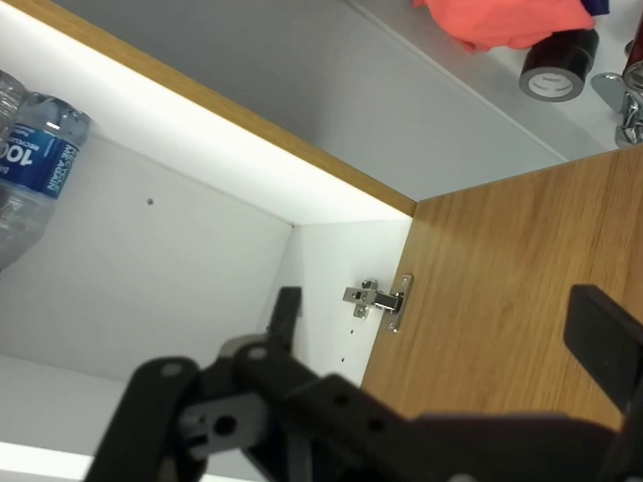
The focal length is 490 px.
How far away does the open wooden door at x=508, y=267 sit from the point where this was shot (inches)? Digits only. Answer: 13.7
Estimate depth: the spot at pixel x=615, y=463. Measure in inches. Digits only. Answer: 2.8
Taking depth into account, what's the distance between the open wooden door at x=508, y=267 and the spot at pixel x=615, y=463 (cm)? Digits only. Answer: 29.1
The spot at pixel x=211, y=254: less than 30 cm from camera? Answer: no
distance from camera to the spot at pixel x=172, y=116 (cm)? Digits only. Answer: 46.0
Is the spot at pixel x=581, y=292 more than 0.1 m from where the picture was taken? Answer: yes
